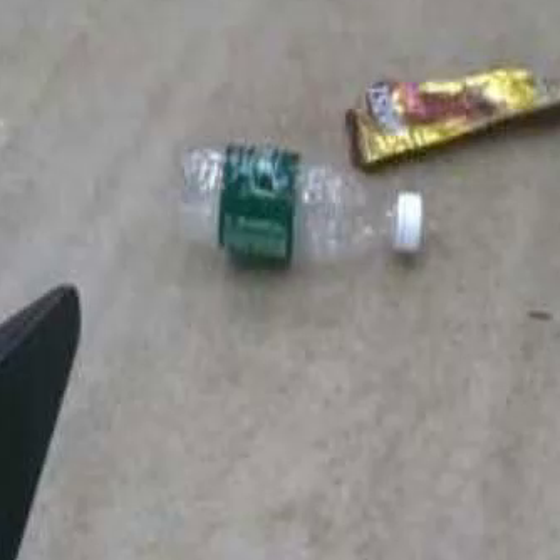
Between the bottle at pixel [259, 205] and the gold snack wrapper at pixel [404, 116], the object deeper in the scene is the gold snack wrapper.
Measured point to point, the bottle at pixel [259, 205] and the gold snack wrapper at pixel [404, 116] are 6.7 inches apart.
